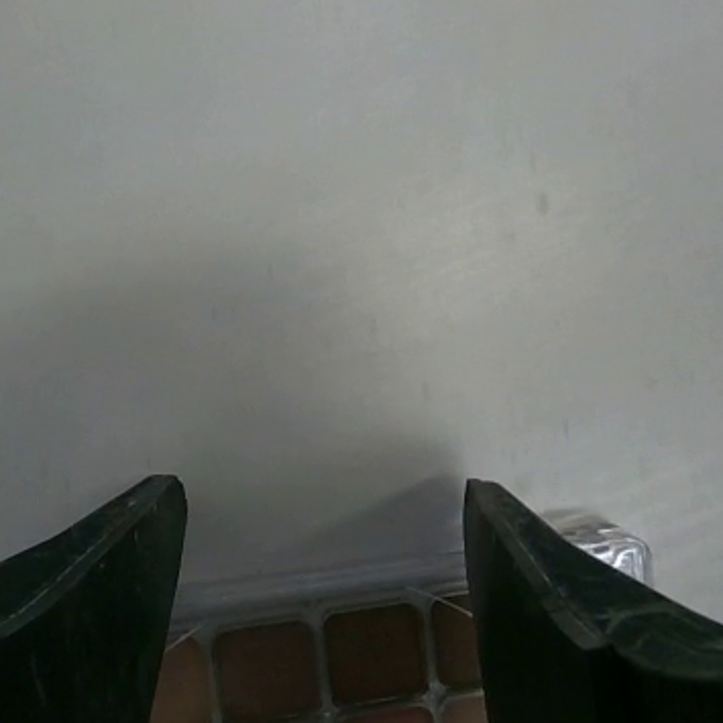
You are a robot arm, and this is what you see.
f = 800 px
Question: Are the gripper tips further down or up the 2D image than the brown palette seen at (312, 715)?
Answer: Up.

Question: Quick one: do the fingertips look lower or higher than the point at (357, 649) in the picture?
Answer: Higher.

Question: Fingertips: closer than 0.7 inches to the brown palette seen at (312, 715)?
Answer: No.

